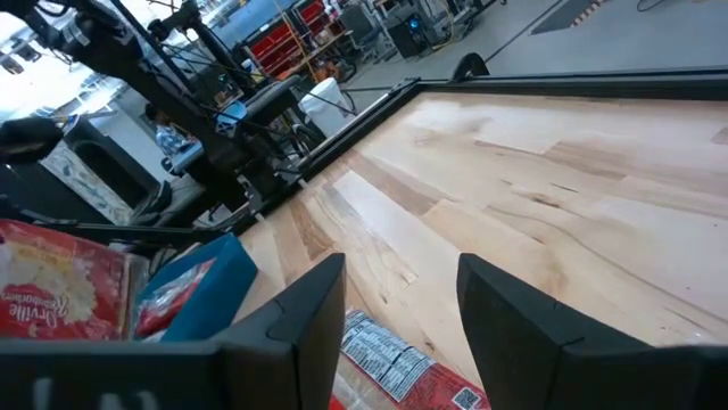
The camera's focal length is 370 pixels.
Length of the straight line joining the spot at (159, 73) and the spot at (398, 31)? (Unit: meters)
4.888
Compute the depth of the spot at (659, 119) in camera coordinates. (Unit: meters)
0.346
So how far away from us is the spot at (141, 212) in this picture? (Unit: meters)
1.299
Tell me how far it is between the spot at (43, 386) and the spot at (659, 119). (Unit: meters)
0.449
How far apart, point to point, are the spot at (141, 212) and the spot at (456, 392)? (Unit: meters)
1.380
